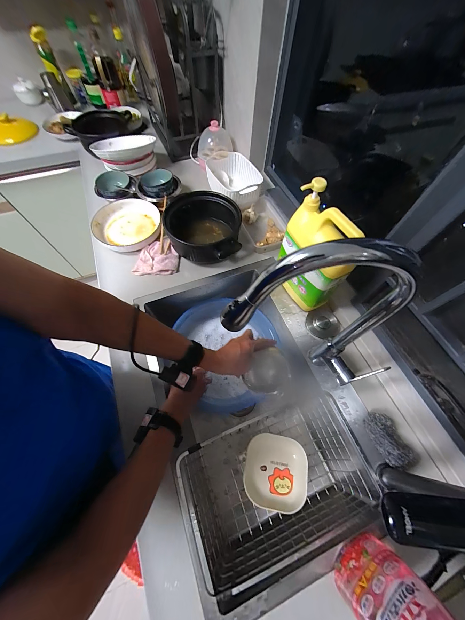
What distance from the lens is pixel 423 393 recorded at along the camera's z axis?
0.489 meters

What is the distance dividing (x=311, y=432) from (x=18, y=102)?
6.535 ft

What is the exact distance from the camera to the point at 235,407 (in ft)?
1.943

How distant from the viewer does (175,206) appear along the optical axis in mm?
688

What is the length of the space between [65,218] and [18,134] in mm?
359

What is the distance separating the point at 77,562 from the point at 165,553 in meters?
0.225

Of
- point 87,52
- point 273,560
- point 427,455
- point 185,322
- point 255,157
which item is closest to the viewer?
point 273,560

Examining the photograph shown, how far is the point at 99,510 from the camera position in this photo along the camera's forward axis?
315mm

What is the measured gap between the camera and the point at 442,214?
1.145 ft

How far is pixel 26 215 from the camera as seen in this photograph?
1.109 m

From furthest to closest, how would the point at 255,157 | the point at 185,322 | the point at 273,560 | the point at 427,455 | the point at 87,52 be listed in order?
the point at 87,52
the point at 255,157
the point at 185,322
the point at 427,455
the point at 273,560

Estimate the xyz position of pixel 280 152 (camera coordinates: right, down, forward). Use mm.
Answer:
(181, -597, 832)

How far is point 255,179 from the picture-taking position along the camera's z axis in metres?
0.814

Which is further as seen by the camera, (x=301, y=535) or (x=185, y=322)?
(x=185, y=322)

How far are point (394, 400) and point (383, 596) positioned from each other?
1.060 ft

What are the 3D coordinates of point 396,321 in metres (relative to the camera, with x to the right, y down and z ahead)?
(0.375, 0.026, 0.504)

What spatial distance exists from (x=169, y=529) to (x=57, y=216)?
1398mm

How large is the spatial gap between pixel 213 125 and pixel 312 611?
1249mm

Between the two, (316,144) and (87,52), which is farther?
(87,52)

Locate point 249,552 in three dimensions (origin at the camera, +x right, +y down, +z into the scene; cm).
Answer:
(3.4, 49.1, 44.5)

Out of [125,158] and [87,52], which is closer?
[125,158]

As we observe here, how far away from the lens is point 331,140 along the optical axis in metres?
0.948

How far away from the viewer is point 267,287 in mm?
281
